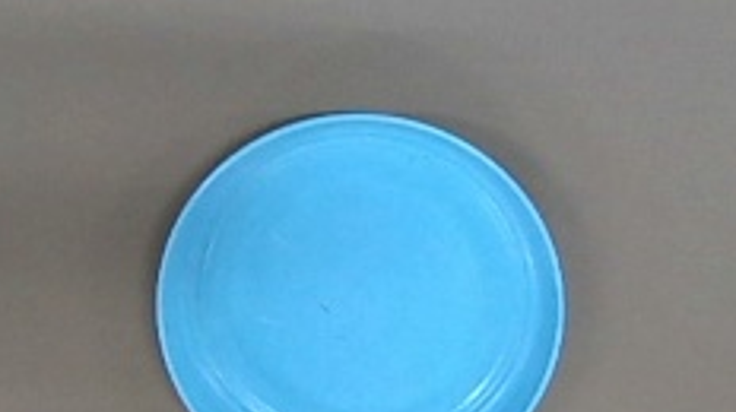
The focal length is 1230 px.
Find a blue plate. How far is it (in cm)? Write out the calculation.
Location: (363, 280)
Edge pixels: (160, 307), (563, 307)
Size in pixels = 563 − 160 = 403 px
Physical size ≈ 19.6 cm
Depth = focal length × physical size ÷ size in pixels = 1230 × 19.6 ÷ 403 = 59.8 cm
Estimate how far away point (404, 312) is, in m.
0.61
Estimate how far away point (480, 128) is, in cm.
60.3
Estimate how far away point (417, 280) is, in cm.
61.1
